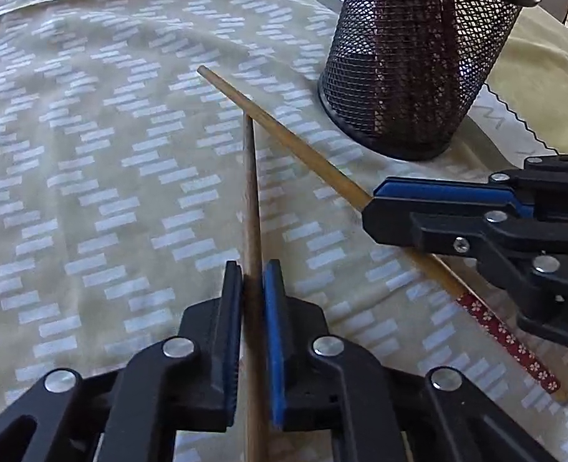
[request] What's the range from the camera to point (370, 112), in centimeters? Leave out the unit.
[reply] 16.8
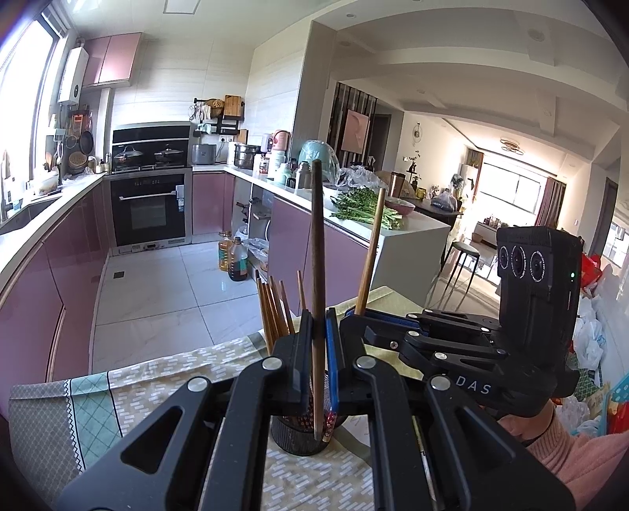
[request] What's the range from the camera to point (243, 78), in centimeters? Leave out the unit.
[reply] 220.9
